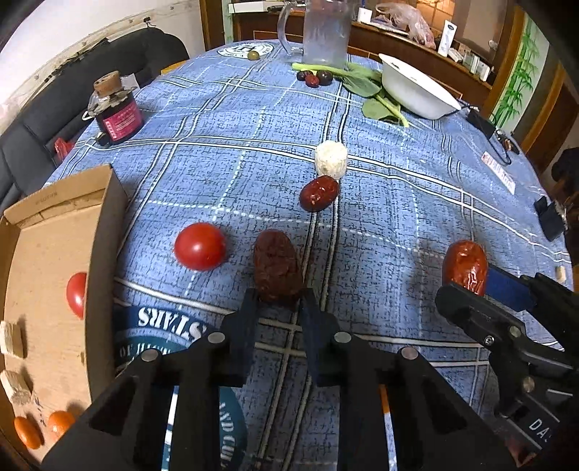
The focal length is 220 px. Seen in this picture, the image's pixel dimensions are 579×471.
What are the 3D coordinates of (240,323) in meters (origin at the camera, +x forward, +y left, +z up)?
(0.089, 0.016, -0.036)

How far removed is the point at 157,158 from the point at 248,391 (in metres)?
0.21

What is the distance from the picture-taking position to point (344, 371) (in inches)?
2.45

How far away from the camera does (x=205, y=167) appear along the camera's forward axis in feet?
0.60

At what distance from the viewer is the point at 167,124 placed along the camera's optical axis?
0.711 ft

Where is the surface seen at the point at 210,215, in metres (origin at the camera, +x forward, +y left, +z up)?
(0.155, 0.049, 0.016)

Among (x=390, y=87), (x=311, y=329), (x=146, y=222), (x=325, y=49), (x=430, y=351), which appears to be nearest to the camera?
(x=311, y=329)

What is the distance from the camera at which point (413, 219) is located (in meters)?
0.16

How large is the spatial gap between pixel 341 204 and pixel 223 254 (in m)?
0.09

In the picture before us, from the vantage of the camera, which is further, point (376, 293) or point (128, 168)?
point (128, 168)

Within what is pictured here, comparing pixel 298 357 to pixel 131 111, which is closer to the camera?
pixel 298 357

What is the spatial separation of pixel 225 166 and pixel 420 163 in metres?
0.20

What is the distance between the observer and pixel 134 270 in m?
0.13

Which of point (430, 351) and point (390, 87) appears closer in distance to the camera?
point (430, 351)

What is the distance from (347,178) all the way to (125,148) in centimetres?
24.3

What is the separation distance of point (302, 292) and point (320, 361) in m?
0.05

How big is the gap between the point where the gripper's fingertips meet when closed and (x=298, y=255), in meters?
0.03

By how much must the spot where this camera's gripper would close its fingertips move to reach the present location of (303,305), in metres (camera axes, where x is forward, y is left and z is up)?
(-0.027, -0.012, 0.002)

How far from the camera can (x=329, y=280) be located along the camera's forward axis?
0.14m

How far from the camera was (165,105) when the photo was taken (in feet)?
0.80

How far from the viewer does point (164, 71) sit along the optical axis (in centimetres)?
71.3

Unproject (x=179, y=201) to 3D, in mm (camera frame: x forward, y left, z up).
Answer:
(163, 78, 28)

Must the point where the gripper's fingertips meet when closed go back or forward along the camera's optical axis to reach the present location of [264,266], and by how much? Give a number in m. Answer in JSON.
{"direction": "back", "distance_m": 0.018}

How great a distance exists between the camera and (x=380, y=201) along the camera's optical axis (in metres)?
0.17

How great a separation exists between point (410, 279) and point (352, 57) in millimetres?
507

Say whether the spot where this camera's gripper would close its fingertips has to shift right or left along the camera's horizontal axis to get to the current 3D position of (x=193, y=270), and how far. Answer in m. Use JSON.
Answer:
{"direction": "left", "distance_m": 0.052}

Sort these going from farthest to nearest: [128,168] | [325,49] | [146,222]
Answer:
[325,49] → [128,168] → [146,222]
